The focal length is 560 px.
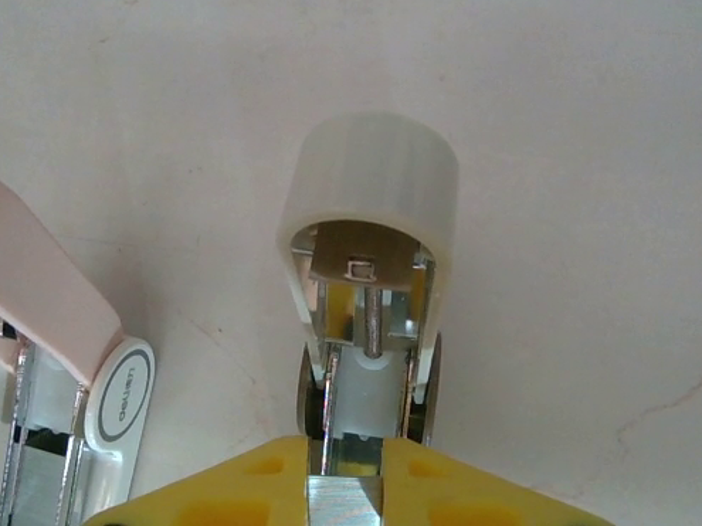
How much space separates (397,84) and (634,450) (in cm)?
10.0

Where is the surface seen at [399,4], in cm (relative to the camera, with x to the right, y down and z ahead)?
(1.2, -6.2, 13.5)

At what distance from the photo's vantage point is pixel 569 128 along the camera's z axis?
12.9 cm

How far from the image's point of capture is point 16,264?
0.08 m

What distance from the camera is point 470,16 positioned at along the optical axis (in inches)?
5.22

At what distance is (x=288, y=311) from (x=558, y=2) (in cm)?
9.6

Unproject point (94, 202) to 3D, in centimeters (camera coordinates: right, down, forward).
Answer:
(-6.6, -1.6, 14.1)

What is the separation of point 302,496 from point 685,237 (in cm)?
10.5

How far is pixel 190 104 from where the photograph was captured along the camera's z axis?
0.14 m

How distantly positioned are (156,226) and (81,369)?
4.4 centimetres

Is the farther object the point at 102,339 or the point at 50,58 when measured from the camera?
the point at 50,58

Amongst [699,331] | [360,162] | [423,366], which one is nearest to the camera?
[360,162]

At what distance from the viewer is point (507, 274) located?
129 millimetres

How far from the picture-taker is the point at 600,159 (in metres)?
0.13

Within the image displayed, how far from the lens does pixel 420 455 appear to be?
0.271 feet

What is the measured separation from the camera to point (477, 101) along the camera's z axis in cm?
13.2

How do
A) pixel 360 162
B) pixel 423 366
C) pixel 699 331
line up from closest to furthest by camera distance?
pixel 360 162 < pixel 423 366 < pixel 699 331

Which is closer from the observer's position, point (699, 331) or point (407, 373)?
point (407, 373)

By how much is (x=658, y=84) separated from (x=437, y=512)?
0.361 ft

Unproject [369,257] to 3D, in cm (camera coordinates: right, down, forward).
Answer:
(0.2, -0.1, 7.0)

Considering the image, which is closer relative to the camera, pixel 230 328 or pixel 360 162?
pixel 360 162

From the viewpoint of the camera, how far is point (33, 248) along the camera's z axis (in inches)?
3.45

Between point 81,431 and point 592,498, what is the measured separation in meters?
0.11
